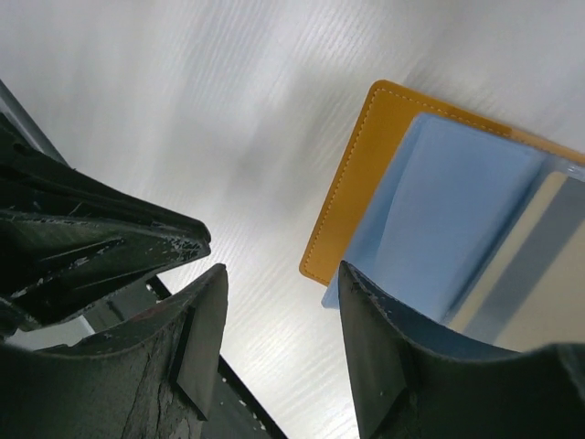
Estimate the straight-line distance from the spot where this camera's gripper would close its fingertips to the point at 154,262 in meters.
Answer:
0.059

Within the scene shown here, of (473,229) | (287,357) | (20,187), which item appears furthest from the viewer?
(287,357)

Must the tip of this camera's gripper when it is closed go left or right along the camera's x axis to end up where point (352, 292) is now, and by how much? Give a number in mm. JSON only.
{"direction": "right", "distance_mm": 23}

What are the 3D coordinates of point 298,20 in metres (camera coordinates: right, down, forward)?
(0.003, -0.107, 0.189)

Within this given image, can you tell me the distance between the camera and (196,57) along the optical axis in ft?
0.756

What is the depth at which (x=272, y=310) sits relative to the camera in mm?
244

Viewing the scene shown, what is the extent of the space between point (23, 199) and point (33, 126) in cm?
30.3

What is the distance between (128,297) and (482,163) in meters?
0.311

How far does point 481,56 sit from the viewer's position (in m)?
0.150

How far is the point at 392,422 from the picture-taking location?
7.4 cm

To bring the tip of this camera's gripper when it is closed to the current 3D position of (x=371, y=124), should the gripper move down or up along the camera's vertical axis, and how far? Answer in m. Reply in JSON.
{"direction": "up", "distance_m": 0.065}

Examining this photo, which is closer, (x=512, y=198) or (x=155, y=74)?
(x=512, y=198)

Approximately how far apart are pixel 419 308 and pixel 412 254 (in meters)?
0.030

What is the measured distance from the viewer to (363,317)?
100 mm

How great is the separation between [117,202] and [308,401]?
184mm

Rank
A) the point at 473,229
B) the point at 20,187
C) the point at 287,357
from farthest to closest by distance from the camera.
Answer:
the point at 287,357
the point at 473,229
the point at 20,187

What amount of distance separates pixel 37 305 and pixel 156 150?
0.492 ft

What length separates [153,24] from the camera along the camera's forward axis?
0.245 m

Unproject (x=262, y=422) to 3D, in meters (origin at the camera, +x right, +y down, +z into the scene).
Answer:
(-0.023, 0.155, 0.274)

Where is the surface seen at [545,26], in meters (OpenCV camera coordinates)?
(0.098, -0.076, 0.137)

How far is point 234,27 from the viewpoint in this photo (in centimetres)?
21.1

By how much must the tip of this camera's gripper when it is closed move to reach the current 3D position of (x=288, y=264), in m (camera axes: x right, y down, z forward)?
(0.001, 0.007, 0.080)

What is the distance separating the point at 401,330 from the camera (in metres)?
0.081

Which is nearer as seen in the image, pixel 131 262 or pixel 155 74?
pixel 131 262

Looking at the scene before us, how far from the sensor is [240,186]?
9.24 inches

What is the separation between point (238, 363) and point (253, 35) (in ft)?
0.751

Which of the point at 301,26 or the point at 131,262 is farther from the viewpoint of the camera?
the point at 301,26
